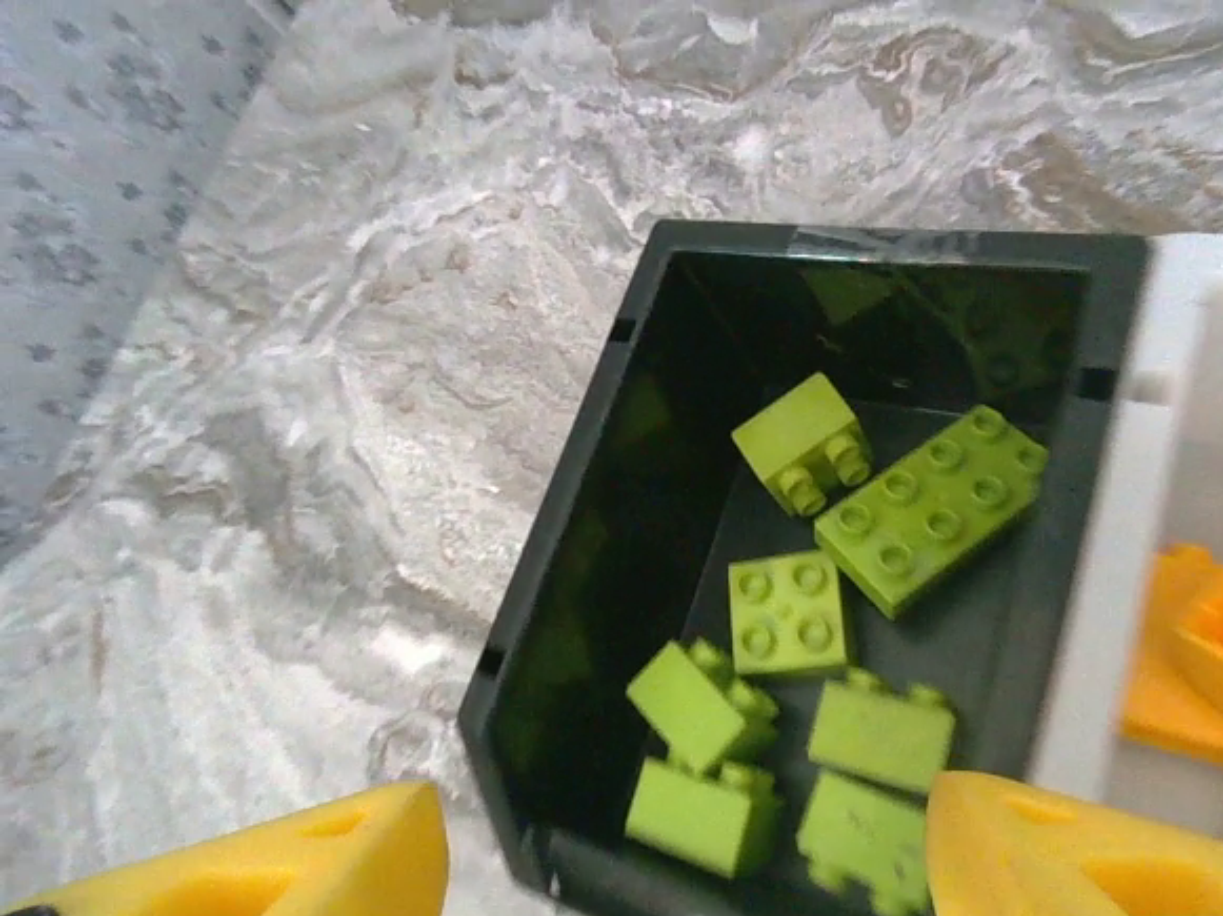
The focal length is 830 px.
In a left-right mirrored copy of this photo, which side shows the black container at (929, 325), right or left? left
For a person standing where the camera is and facing the same way, which hand, left or right, is nearer to the black container at (929, 325)? right
Pushing the lime green lego at (899, 531) from its left side in the image, would it travel toward the middle or the edge of the photo? the edge
